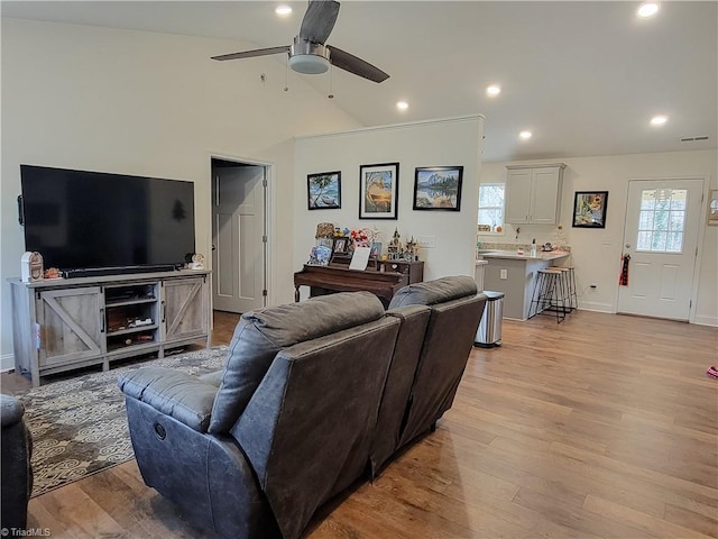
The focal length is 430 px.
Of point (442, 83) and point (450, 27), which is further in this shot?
point (442, 83)

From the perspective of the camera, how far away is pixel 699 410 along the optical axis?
310 centimetres

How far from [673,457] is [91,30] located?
5344 mm

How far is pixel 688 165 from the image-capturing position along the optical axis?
5988mm

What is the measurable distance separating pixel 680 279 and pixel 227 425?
6.89 metres

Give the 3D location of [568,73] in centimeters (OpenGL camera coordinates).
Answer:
(221, 207, -450)

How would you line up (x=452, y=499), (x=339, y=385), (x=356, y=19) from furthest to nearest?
(x=356, y=19), (x=452, y=499), (x=339, y=385)

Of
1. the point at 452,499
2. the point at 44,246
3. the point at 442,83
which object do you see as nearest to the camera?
the point at 452,499

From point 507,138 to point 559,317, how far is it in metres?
2.74

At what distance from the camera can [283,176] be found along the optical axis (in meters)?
5.67

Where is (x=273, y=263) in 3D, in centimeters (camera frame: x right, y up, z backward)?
(-114, 8, -566)

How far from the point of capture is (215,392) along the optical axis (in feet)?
5.53

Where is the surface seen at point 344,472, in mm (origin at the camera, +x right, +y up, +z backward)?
(-63, -904, -1903)

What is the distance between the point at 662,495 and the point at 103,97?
4.94 metres

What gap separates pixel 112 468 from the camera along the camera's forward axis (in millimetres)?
2176

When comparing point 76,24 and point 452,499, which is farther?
point 76,24

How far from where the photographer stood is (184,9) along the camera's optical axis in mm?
3609

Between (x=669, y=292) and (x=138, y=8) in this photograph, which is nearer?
(x=138, y=8)

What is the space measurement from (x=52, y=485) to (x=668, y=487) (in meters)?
3.01

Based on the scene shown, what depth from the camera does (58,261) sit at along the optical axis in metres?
3.39

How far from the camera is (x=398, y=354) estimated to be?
197cm

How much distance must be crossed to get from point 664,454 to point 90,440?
3311mm

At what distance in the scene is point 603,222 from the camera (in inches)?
261
